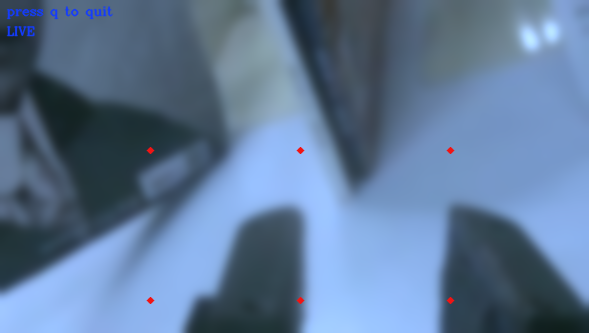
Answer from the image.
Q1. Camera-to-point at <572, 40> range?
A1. around 0.189m

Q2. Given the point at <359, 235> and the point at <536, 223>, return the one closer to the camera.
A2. the point at <536, 223>

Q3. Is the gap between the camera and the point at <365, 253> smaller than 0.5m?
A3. yes

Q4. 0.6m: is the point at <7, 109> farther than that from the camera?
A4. no

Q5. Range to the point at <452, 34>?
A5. around 0.294m

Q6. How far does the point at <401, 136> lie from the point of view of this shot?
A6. around 0.266m

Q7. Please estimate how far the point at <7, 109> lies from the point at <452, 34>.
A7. around 0.189m

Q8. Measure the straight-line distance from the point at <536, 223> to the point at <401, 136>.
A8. around 0.078m

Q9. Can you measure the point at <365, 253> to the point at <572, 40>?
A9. around 0.098m

